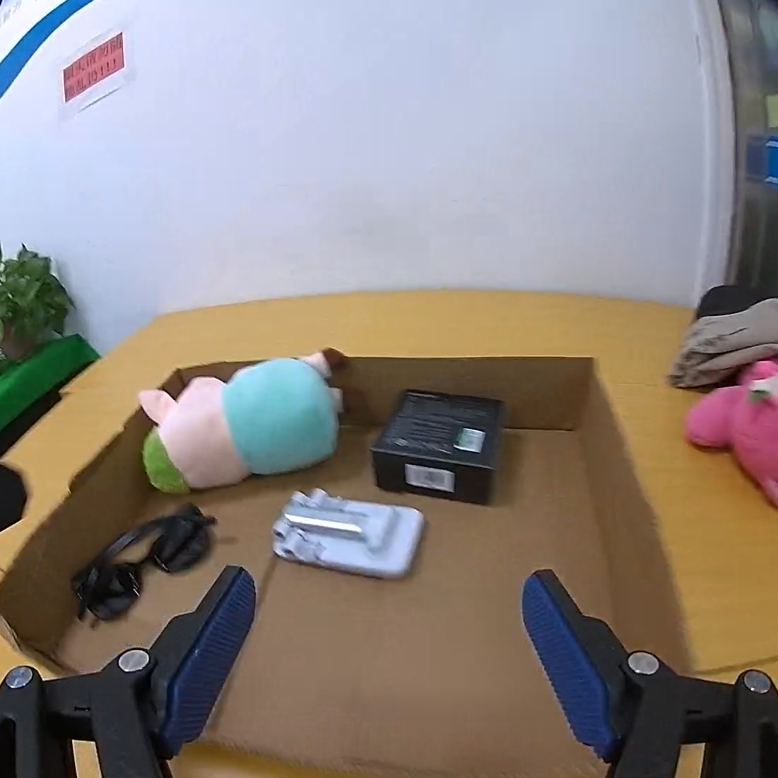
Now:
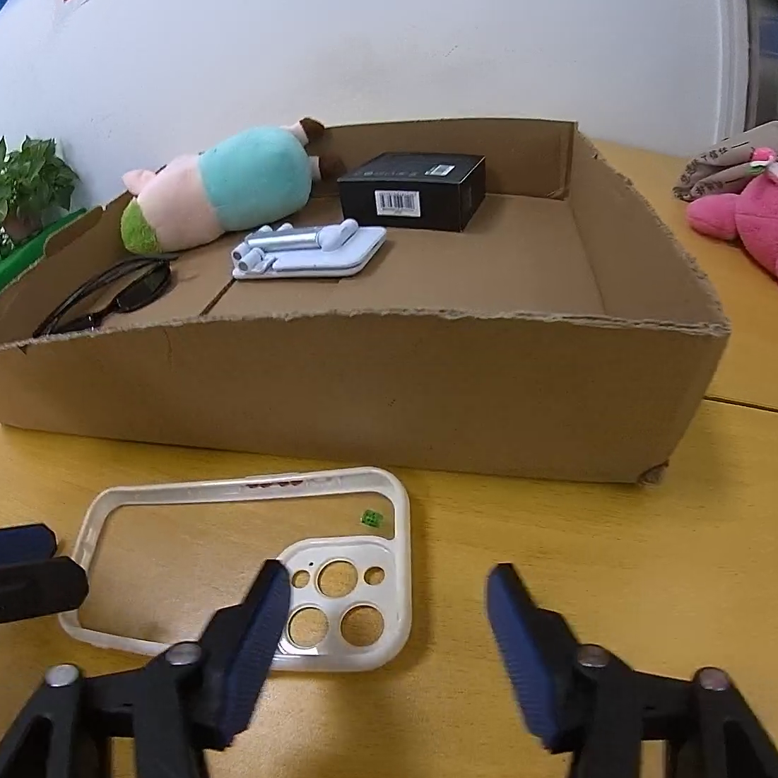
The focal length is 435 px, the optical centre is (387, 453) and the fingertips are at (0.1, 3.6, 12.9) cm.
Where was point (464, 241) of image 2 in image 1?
[492, 518]
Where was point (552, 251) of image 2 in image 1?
[571, 525]
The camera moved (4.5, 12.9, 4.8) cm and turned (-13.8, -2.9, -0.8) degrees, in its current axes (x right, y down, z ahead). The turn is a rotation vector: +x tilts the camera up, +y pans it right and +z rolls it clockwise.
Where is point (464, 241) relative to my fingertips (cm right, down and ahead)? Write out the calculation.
Same point in image 1: (492, 518)
Lens distortion: too large to triangulate
Depth by eye ≈ 29.2 cm
Right of the camera ≈ 5.7 cm
Down from the camera ≈ -15.8 cm
Offset = (right, down, depth) - fingertips = (5.7, -15.8, 29.2) - (0.1, 3.6, 12.9) = (5.6, -19.4, 16.3) cm
Would the fingertips close on that exact spot? no
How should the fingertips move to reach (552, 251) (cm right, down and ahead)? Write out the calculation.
Same point in image 1: (571, 525)
Lens distortion: too large to triangulate
Depth by eye ≈ 27.6 cm
Right of the camera ≈ 12.0 cm
Down from the camera ≈ -14.7 cm
Offset = (right, down, depth) - fingertips = (12.0, -14.7, 27.6) - (0.1, 3.6, 12.9) = (11.9, -18.3, 14.7) cm
Would the fingertips close on that exact spot? no
